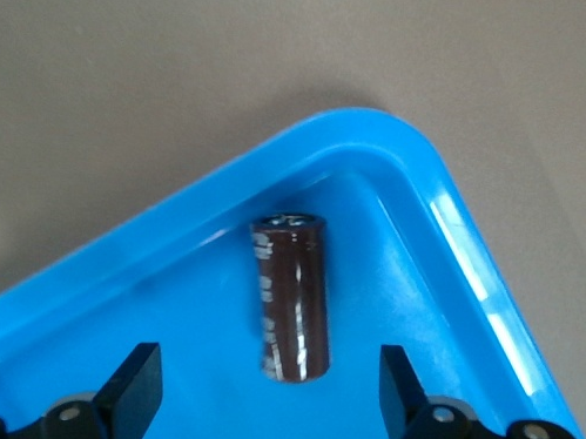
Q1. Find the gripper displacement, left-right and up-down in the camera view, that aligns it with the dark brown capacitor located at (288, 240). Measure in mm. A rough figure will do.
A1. right by 7 millimeters, up by 49 millimeters

